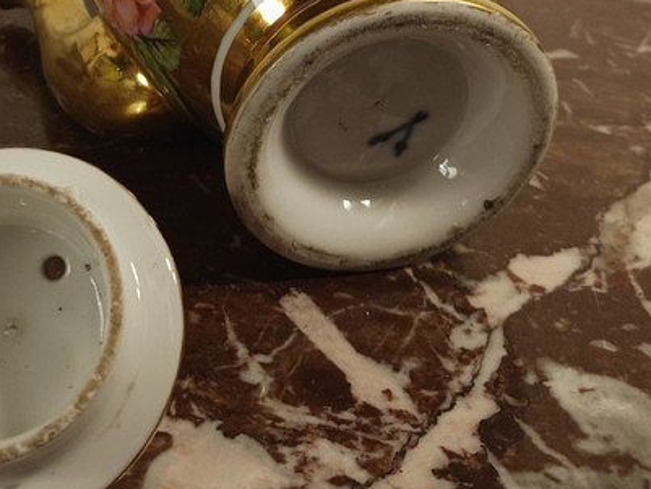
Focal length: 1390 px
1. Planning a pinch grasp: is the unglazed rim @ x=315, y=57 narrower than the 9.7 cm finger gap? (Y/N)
Y
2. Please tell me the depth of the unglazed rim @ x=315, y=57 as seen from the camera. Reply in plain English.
Roughly 32 cm from the viewpoint.
